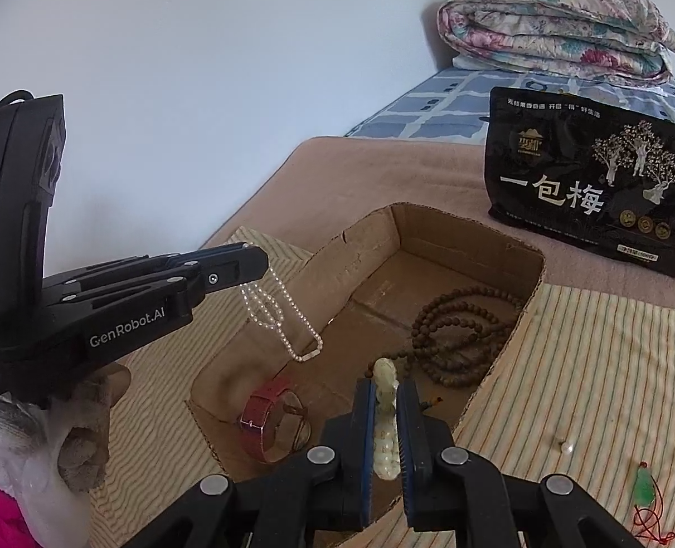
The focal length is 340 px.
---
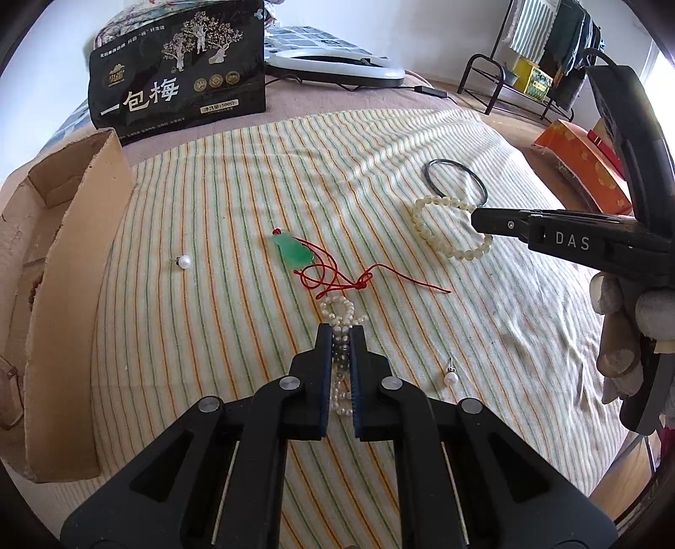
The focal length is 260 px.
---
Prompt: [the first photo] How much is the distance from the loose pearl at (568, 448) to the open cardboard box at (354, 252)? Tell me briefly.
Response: About 248 millimetres apart.

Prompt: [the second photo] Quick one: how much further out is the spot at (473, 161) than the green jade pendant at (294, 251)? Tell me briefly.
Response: 90 millimetres more distance.

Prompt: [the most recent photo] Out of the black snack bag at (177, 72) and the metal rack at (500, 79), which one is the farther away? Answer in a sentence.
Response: I think the metal rack.

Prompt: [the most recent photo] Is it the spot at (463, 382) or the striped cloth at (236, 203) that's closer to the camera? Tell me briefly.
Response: Looks like the spot at (463, 382).

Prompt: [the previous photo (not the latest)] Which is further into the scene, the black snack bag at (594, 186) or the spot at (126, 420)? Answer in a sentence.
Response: The spot at (126, 420) is further away.

